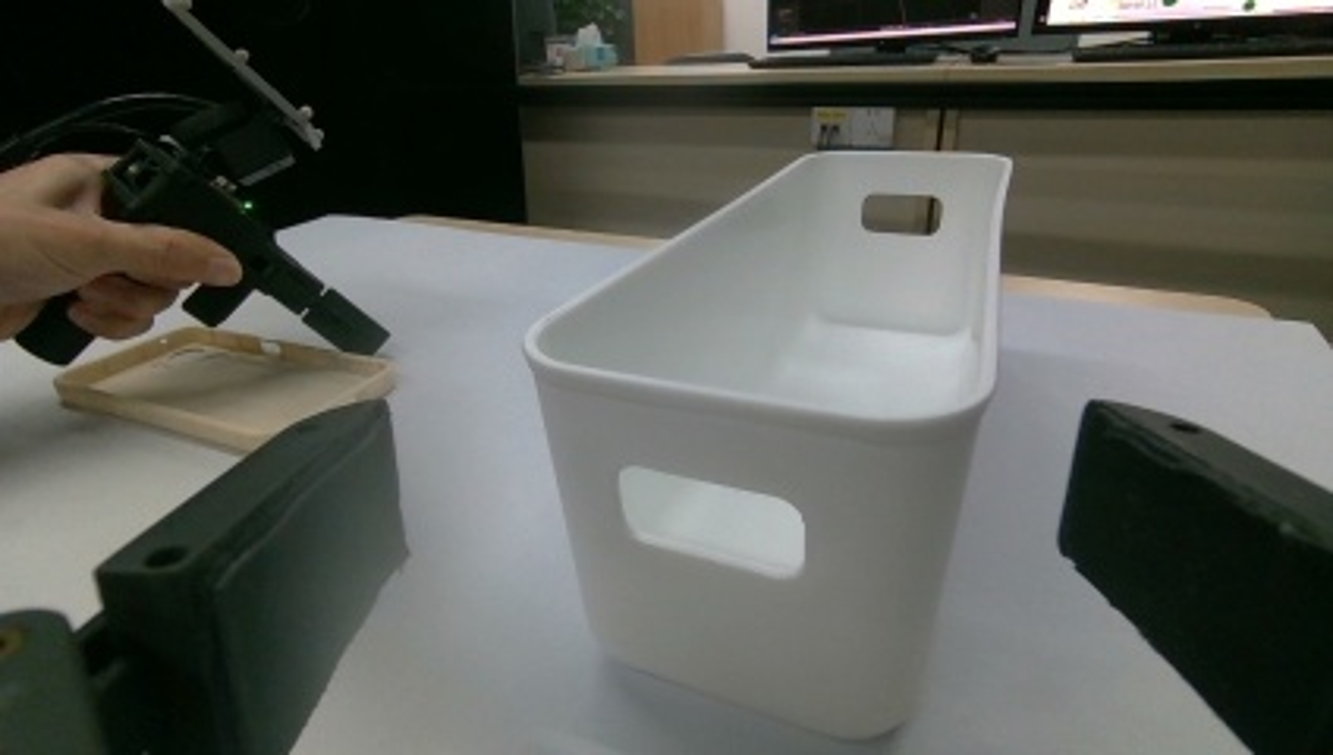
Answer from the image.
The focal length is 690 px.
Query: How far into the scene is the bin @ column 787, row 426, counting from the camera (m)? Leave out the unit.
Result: 0.122
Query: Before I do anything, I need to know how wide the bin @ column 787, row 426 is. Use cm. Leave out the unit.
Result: 8.6
